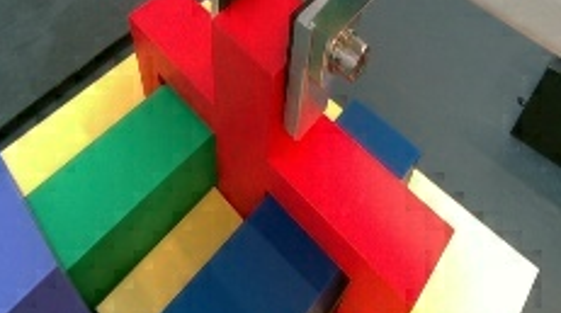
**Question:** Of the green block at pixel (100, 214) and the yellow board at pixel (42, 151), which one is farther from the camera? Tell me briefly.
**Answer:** The yellow board, I'd say.

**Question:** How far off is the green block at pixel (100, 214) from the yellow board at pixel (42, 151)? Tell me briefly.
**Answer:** ~76 mm

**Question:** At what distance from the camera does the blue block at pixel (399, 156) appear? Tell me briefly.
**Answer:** The depth is 168 mm.

